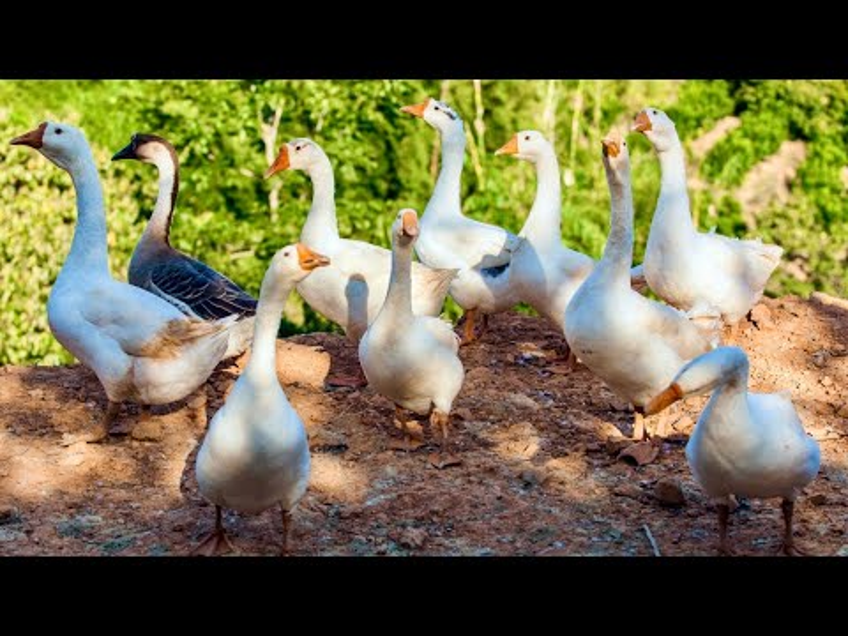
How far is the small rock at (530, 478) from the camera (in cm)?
538.7
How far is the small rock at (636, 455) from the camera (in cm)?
559.0
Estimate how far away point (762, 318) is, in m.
7.207
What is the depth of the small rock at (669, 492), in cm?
518.4
